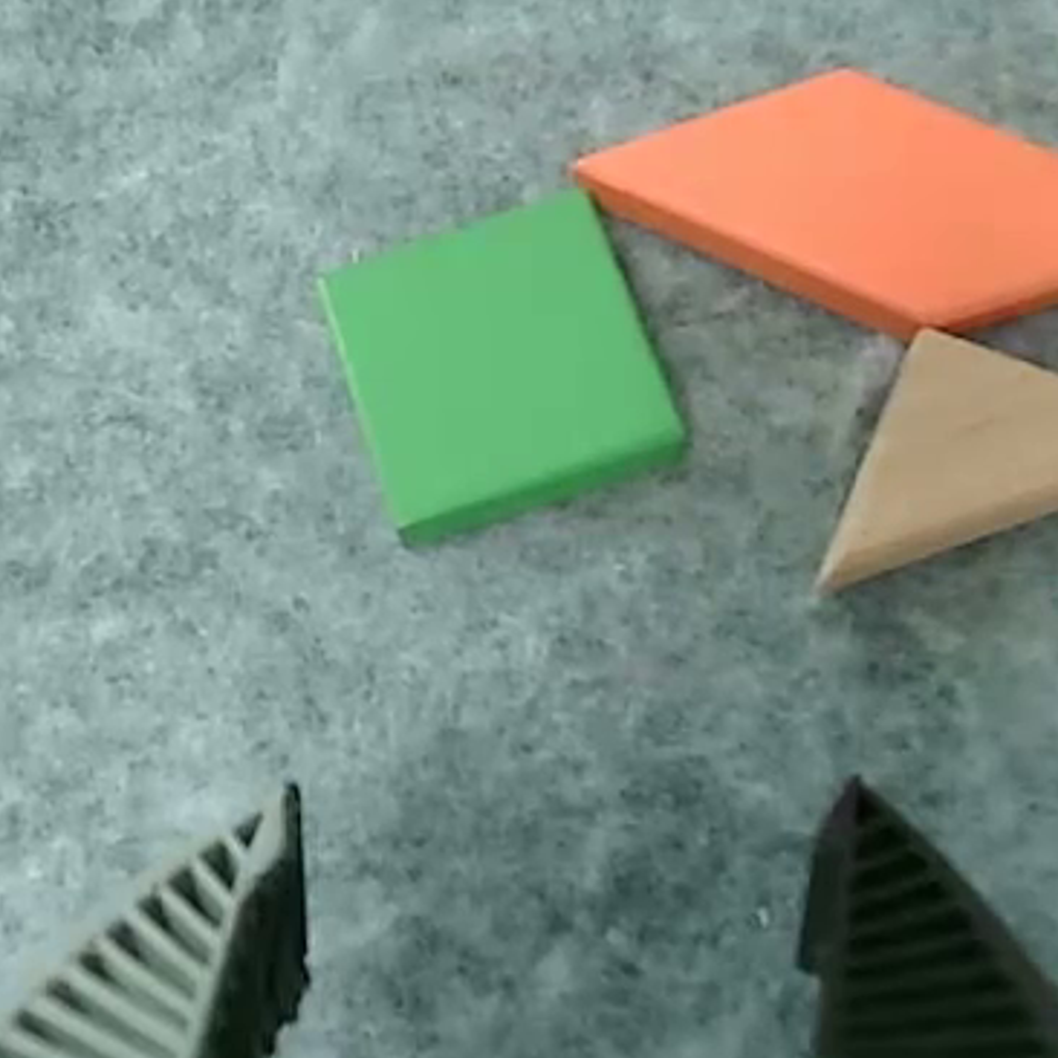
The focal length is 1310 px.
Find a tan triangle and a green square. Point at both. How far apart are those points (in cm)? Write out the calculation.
Tan triangle: pixel (990, 466), depth ~ 13.7 cm
Green square: pixel (504, 365), depth ~ 14.3 cm
Offset across the image ~ 5.1 cm
Depth offset = 14.3 - 13.7 = 0.6 cm
Distance = sqrt(offset across the image**2 + depth offset**2) = sqrt(5.1**2 + 0.6**2) = 5.1 cm
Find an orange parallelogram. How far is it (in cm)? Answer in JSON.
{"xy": [900, 203], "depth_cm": 14.6}
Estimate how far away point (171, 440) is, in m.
0.150
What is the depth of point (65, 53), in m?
0.163
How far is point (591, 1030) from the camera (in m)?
0.132
